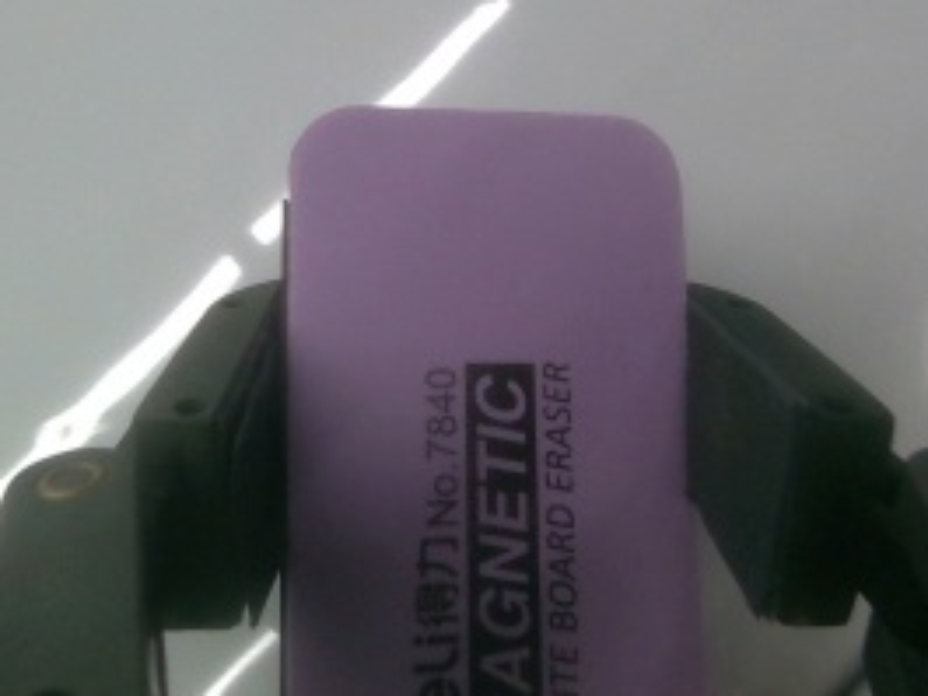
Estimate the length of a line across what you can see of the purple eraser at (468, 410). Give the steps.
True size ≈ 4.4 cm
Edge pixels: (292, 410), (681, 410)
Size in the image = 681 − 292 = 389 px
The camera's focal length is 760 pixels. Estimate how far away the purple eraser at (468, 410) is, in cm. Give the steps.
Distance from the camera = focal length × true size ÷ size in the image = 760 × 4.4 ÷ 389 = 8.6 cm
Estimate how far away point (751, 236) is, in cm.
12.6
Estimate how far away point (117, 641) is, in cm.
4.9
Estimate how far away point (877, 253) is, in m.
0.126
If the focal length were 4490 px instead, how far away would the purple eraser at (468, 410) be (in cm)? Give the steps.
Distance from the camera = focal length × true size ÷ size in the image = 4490 × 4.4 ÷ 389 = 50.8 cm
